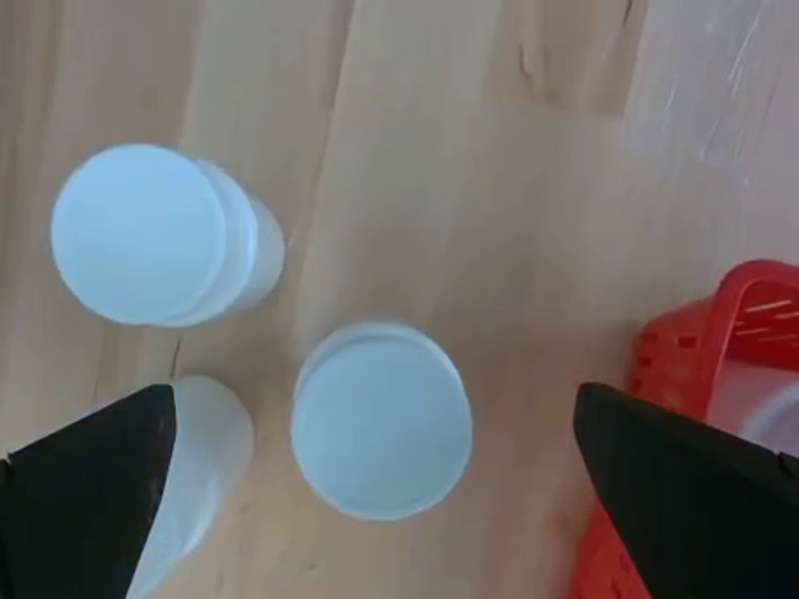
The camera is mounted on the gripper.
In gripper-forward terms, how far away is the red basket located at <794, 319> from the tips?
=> About 3.5 centimetres.
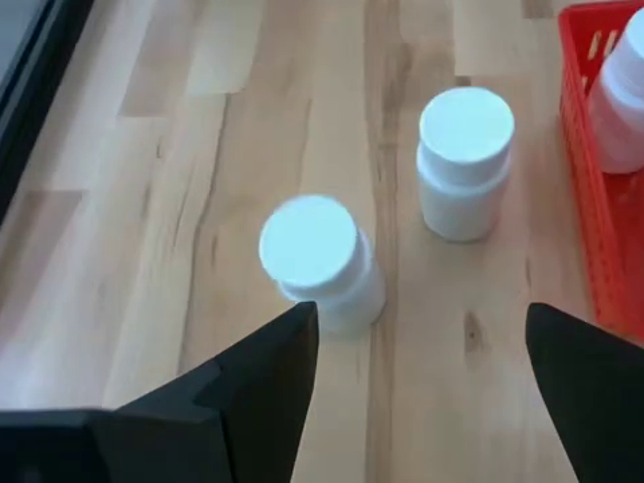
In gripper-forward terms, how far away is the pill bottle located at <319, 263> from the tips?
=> About 4.1 centimetres.
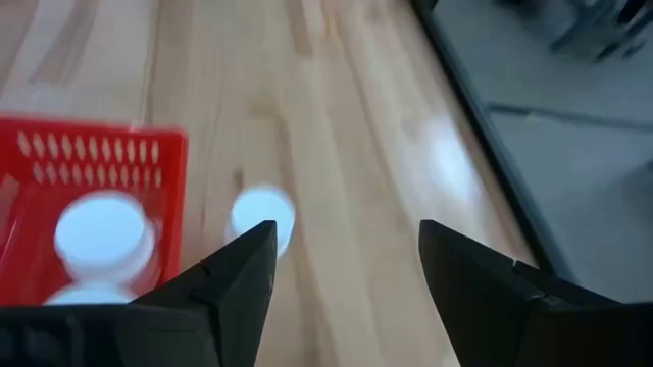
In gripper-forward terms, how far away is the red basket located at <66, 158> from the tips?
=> About 10.4 centimetres.
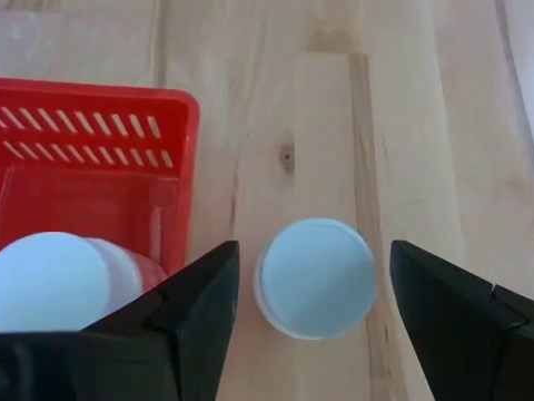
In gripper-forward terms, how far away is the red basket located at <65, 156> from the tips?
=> About 7.2 centimetres.
